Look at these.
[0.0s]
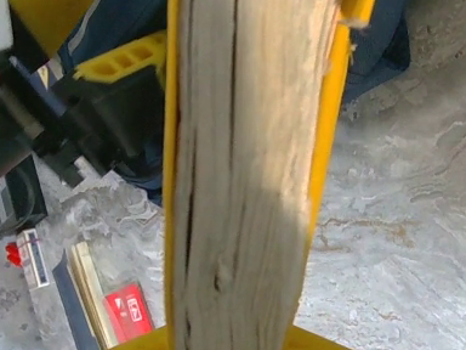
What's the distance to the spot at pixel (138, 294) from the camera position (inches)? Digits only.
18.7

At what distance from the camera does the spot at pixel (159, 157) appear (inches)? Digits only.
11.0

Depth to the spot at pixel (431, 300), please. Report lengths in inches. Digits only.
9.3

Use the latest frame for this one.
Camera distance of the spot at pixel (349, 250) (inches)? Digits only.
10.6

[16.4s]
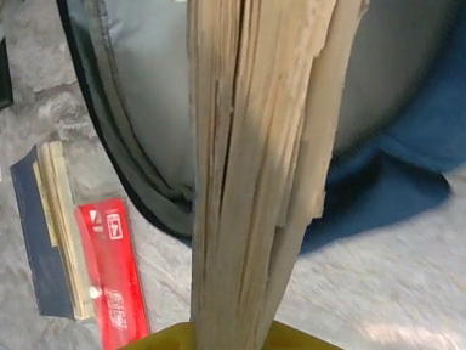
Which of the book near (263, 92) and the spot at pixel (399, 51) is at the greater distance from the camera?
spot at pixel (399, 51)

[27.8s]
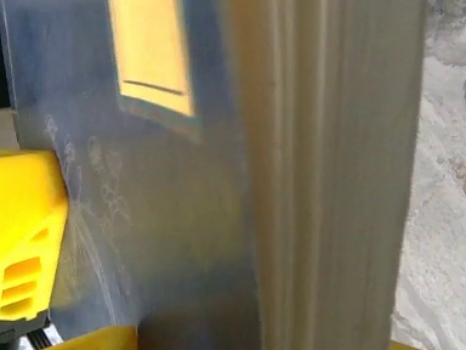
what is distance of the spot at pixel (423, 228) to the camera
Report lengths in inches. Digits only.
15.1

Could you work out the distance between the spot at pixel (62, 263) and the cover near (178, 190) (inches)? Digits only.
3.3

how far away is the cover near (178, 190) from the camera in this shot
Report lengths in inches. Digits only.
2.6

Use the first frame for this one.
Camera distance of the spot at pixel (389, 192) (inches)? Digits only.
9.6

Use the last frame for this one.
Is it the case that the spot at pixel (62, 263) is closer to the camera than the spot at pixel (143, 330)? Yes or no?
no

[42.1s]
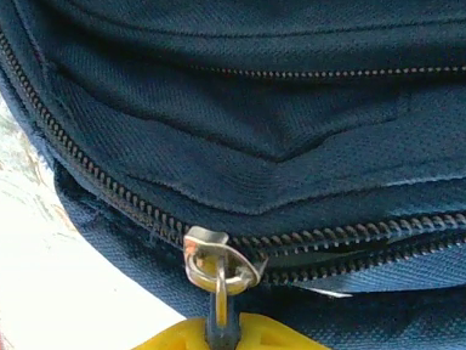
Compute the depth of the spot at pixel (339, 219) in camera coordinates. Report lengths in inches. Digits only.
3.8

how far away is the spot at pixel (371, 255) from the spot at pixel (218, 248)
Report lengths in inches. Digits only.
1.4

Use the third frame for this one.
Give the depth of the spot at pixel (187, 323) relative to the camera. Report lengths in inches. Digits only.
2.8

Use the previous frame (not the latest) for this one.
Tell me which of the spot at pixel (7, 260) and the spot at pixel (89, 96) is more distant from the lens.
spot at pixel (7, 260)

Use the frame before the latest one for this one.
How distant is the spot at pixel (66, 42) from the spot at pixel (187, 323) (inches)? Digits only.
2.5

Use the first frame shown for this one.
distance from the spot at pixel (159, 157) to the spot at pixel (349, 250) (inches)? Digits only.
4.8

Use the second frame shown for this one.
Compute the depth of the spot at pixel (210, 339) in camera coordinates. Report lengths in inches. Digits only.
2.6

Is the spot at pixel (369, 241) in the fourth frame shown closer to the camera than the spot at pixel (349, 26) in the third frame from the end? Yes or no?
no

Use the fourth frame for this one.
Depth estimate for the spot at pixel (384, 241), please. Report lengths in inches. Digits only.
3.9

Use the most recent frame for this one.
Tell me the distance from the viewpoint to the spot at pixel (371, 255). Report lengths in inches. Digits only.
4.0

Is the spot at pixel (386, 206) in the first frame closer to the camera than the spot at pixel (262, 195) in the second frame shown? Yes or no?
no

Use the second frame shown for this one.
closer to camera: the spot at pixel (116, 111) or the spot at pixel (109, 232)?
spot at pixel (116, 111)

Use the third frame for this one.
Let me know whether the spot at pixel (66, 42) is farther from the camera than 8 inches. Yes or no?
no

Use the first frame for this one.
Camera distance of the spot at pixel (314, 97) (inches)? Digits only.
2.1

